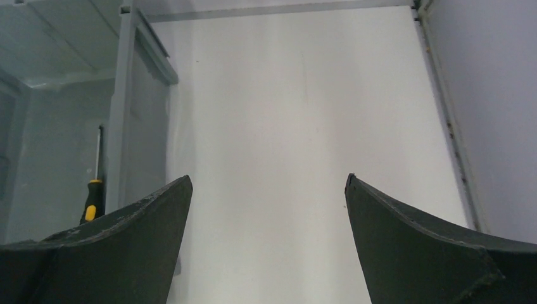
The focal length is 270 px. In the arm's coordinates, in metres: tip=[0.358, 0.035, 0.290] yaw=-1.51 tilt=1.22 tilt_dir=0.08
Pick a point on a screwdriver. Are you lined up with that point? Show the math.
Screwdriver: pixel (94, 206)
Going straight down, the gripper lands at: (278, 222)
Gap right in the picture ≈ -0.275 m
Gap up in the picture ≈ 0.022 m
Picture right, in the arm's axes = (cos(yaw), sin(yaw)) = (cos(-1.51), sin(-1.51)) = (0.061, -0.998)
Picture up, in the arm's axes = (-sin(yaw), cos(yaw)) = (0.998, 0.061)
Move = gap right * picture right + gap up * picture up = -0.275 * (0.061, -0.998) + 0.022 * (0.998, 0.061) = (0.005, 0.276) m
Target = tip + move = (0.358, 0.035) + (0.005, 0.276) = (0.363, 0.311) m
Distance to move = sqrt(0.005^2 + 0.276^2) = 0.276 m
Lined up (within 0.02 m)? 0.276 >= 0.02, so no
